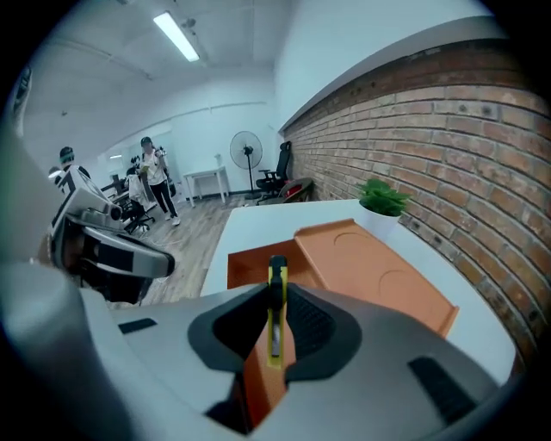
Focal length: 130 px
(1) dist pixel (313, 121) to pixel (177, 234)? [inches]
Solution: 93.1in
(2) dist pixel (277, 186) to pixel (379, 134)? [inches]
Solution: 76.0in
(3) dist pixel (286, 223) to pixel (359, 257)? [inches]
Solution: 10.4in
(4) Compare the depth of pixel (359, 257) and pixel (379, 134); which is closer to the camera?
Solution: pixel (359, 257)
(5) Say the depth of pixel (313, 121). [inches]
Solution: 46.1in
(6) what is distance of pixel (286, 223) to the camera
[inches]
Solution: 16.4in
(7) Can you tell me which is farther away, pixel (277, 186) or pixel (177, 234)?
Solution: pixel (277, 186)
